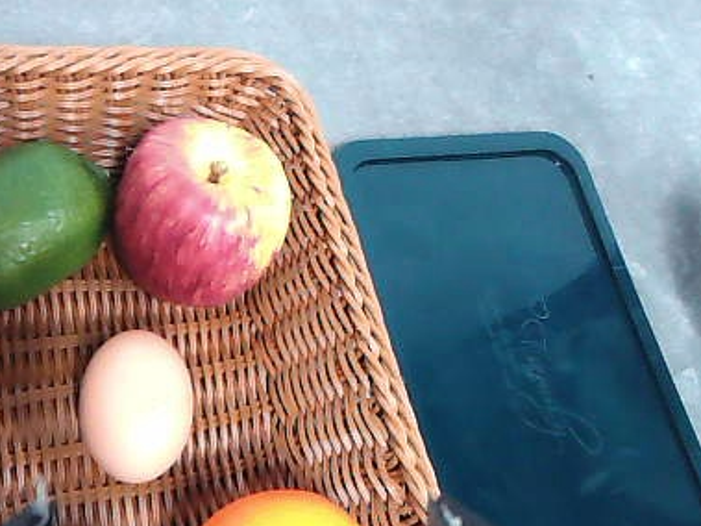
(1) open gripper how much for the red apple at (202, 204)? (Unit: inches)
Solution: Around 2.7 inches across.
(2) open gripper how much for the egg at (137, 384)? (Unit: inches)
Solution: Around 1.6 inches across.
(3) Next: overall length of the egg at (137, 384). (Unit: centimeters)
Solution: Somewhere around 5.9 centimeters.
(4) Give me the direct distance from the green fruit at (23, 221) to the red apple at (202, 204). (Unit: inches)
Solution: About 2.6 inches apart.
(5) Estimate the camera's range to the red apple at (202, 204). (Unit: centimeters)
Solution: Around 31.6 centimeters.
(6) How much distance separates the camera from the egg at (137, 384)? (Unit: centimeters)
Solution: 31.4 centimeters or so.
